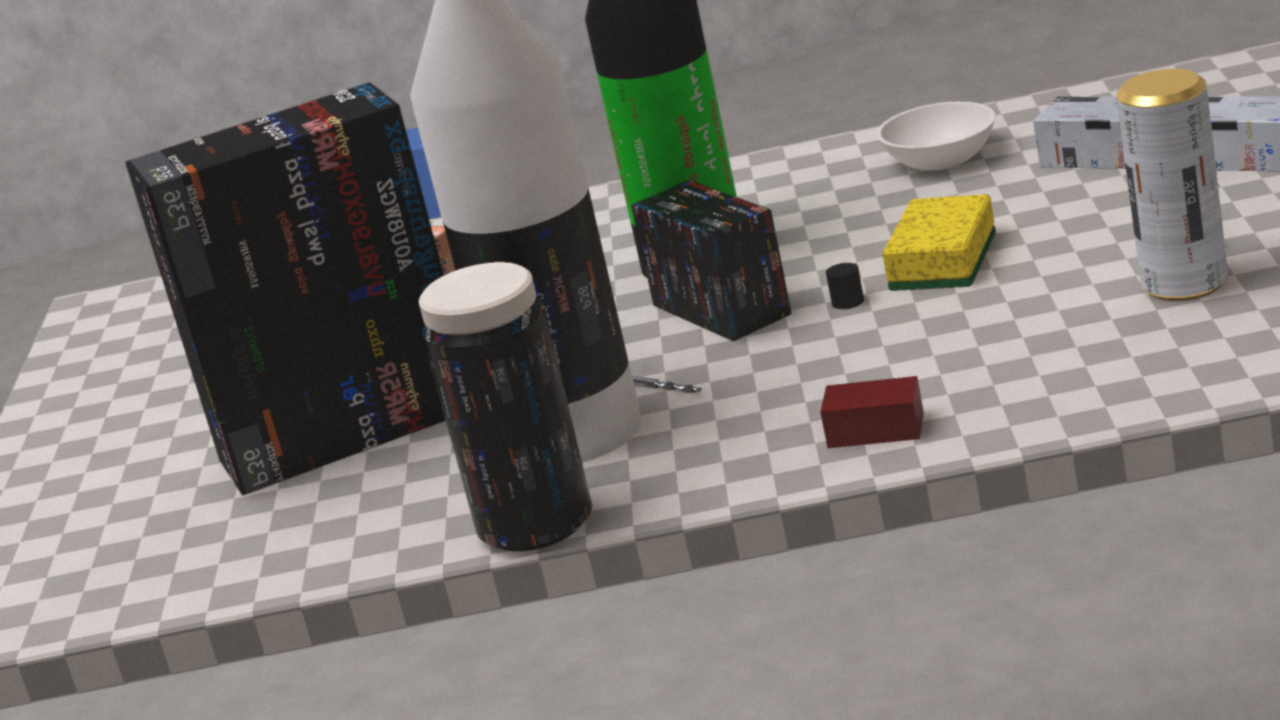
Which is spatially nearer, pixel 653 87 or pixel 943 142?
pixel 653 87

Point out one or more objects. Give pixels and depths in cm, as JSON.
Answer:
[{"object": "bowl", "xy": [937, 134], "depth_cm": 179.4}, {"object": "box", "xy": [298, 281], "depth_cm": 147.5}]

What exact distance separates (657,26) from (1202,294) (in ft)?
1.287

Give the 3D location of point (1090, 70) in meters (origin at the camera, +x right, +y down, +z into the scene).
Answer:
(0.722, -0.464, 3.888)

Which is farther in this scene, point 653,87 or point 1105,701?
point 1105,701

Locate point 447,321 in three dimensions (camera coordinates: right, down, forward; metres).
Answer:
(-0.104, -0.021, 1.308)

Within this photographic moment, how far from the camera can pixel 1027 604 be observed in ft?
8.245

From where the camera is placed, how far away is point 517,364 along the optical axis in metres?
1.317

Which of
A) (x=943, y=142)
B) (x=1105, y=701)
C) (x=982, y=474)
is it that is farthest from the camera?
(x=1105, y=701)

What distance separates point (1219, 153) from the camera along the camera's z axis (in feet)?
5.391

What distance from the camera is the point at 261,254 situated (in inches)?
57.51

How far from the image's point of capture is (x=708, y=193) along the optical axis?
159.7 centimetres

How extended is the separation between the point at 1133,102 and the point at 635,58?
340 mm

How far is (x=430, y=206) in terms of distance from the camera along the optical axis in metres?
3.426

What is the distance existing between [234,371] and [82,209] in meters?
2.730

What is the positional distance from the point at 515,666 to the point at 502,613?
4.67 inches

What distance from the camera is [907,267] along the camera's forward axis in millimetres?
1570

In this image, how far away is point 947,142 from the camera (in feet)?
5.652
